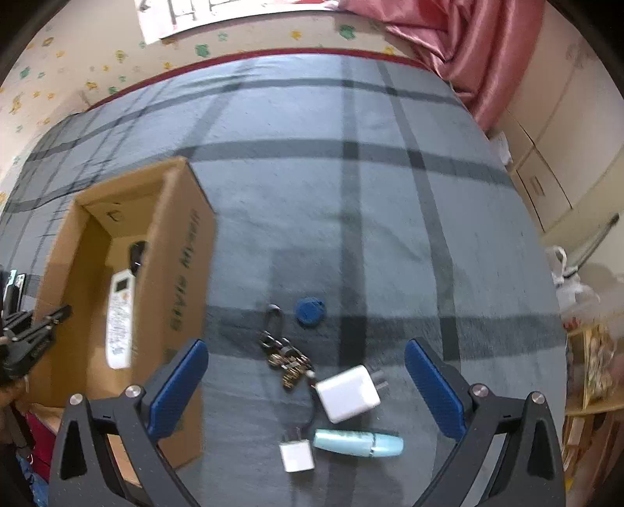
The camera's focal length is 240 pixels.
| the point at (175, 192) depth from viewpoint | 19 cm |
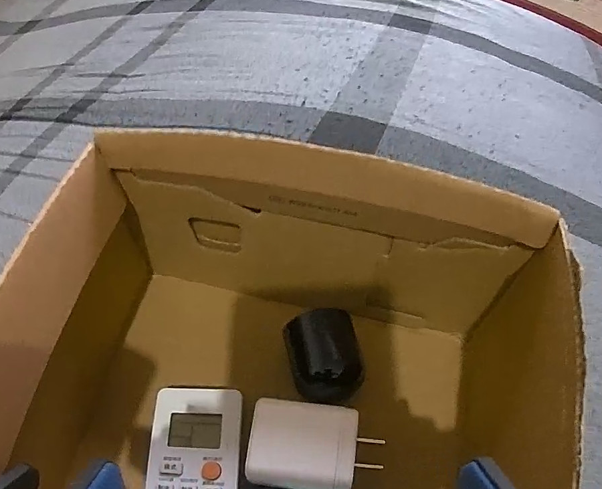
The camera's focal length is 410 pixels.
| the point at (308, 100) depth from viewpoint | 38 cm |
